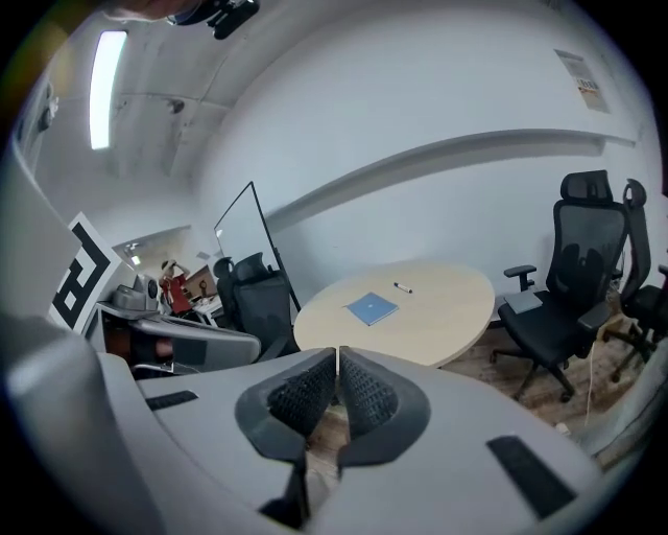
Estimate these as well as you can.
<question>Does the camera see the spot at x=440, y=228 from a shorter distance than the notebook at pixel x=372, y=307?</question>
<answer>No</answer>
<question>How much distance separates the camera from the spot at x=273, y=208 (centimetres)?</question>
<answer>The distance between the lens and the spot at x=273, y=208 is 150.5 centimetres.</answer>
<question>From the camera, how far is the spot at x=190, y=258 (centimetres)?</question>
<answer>In this image, the depth of the spot at x=190, y=258 is roughly 263.6 centimetres.</answer>
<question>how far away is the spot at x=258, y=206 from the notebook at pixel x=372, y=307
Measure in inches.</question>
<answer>Going straight from the notebook at pixel x=372, y=307 to the spot at x=258, y=206 covers 45.1 inches.</answer>
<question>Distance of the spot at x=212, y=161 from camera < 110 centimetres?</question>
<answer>No</answer>
